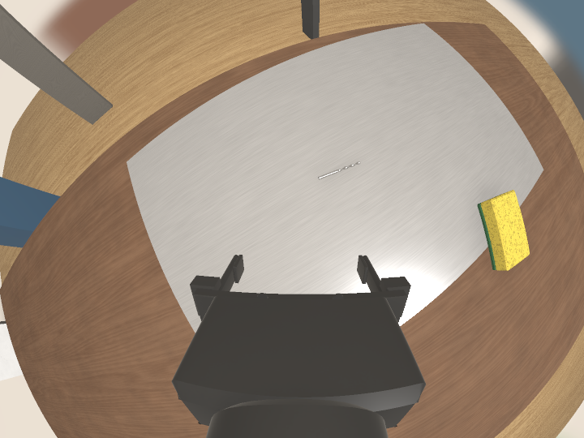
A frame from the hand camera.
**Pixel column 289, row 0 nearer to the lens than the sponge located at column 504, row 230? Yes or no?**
no

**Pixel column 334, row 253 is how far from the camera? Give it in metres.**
0.222 meters

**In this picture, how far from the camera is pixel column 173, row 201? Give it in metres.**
0.244 meters

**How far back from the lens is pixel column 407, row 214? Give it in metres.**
0.223 meters

